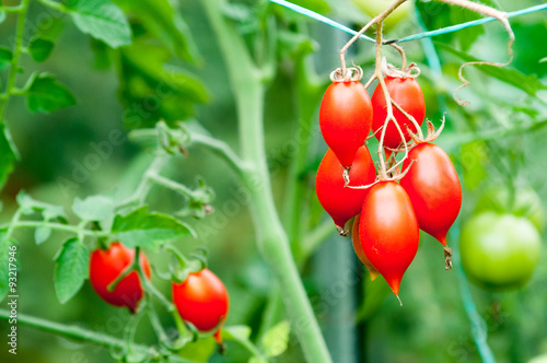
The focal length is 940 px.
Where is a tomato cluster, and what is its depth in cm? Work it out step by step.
Pixel: (392, 185)
Edges: (357, 80), (396, 294)
Span in pixels = sqrt((396 - 357)^2 + (294 - 80)^2) = 218 px
Actual span: about 9.9 cm
Distance from the camera = focal length * actual span / span in pixels = 940 * 9.9 / 218 = 42.7 cm
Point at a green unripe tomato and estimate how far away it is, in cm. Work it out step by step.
Pixel: (499, 250)
Edges: (461, 239), (538, 260)
Span in pixels = sqrt((538 - 461)^2 + (260 - 239)^2) = 80 px
Actual span: about 6.3 cm
Distance from the camera = focal length * actual span / span in pixels = 940 * 6.3 / 80 = 74.0 cm
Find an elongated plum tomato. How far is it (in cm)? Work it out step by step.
Pixel: (388, 231)
Edges: (384, 182), (395, 294)
Span in pixels = sqrt((395 - 384)^2 + (294 - 182)^2) = 113 px
Actual span: about 5.1 cm
Distance from the camera = focal length * actual span / span in pixels = 940 * 5.1 / 113 = 42.4 cm
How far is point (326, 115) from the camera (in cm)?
43.1
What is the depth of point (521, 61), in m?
0.715
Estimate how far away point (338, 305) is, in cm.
76.5
